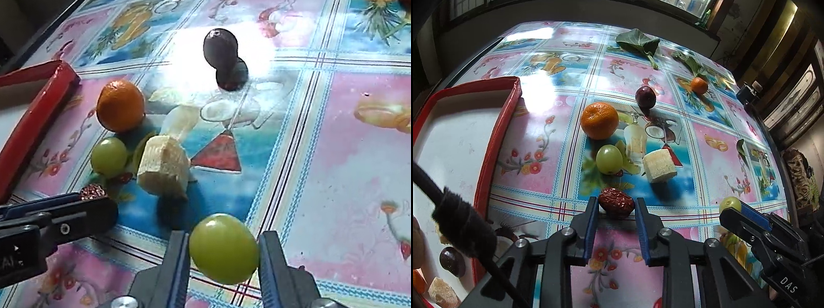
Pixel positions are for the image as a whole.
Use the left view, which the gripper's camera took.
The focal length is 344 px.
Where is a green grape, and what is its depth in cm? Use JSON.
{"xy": [223, 247], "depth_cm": 11.1}
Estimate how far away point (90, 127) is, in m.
0.26
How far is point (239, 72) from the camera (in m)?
0.23
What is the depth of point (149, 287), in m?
0.09
